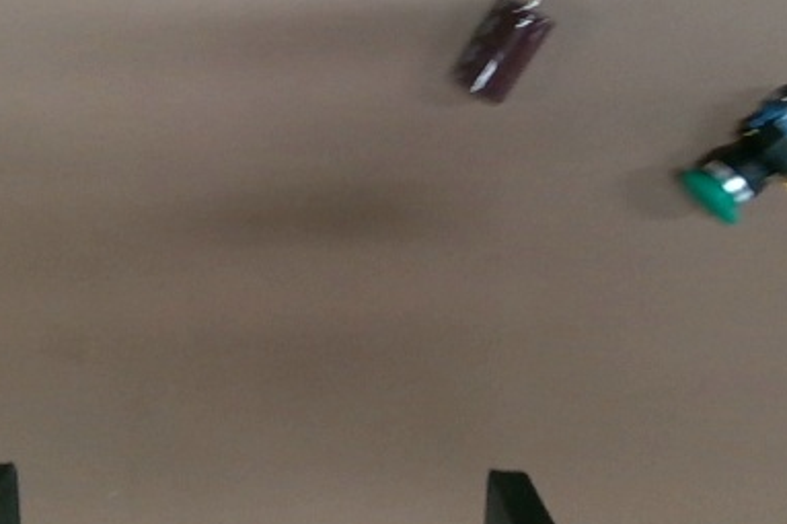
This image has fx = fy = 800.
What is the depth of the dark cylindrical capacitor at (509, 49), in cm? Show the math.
Physical size ≈ 3.2 cm
Edges: (477, 27), (528, 62)
Apparent size = √((528 − 477)² + (62 − 27)²) = 62 px
Distance from the camera = focal length × physical size ÷ apparent size = 800 × 3.2 ÷ 62 = 41.3 cm
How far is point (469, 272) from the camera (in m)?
0.472
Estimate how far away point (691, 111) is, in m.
0.436
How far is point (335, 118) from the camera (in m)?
0.450
